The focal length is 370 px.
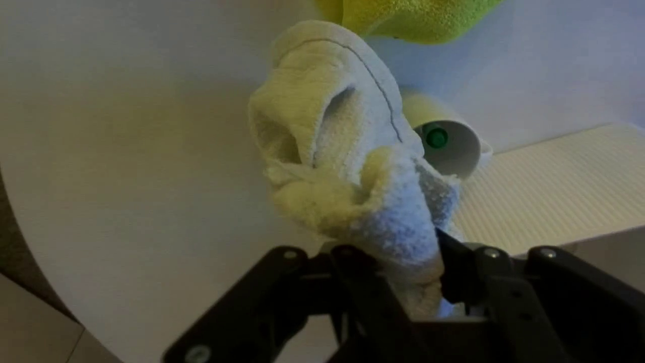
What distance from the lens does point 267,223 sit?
0.502 meters

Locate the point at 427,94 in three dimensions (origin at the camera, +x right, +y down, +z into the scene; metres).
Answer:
(0.109, -0.095, 0.392)

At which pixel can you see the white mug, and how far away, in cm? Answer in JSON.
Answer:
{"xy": [461, 152], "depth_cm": 33.4}

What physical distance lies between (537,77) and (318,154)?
0.349m

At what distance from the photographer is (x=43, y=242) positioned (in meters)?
0.509

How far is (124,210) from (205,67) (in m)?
0.234

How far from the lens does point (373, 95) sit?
0.169 meters

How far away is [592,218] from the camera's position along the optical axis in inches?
12.89

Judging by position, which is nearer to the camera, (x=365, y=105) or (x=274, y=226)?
(x=365, y=105)

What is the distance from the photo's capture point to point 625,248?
0.524 meters

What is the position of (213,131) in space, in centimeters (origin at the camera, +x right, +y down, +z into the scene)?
(-12.4, -5.9, 41.7)

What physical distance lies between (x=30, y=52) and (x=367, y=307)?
0.429 meters

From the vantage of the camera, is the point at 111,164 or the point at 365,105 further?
the point at 111,164

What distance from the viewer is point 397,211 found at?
119mm

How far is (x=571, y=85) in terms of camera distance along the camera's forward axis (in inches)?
15.85

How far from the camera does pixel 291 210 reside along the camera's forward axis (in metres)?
0.140

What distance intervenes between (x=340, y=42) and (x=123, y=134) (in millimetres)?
341

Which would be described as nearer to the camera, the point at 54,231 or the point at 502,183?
the point at 502,183
